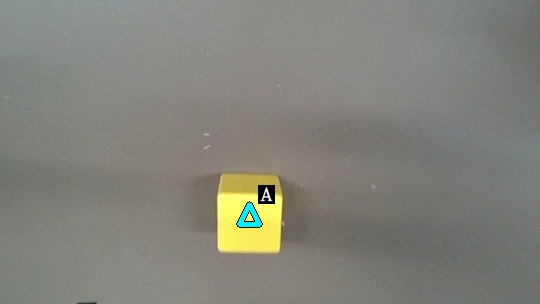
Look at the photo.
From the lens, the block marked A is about 12.7 inches away.
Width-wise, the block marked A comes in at 2.0 inches.
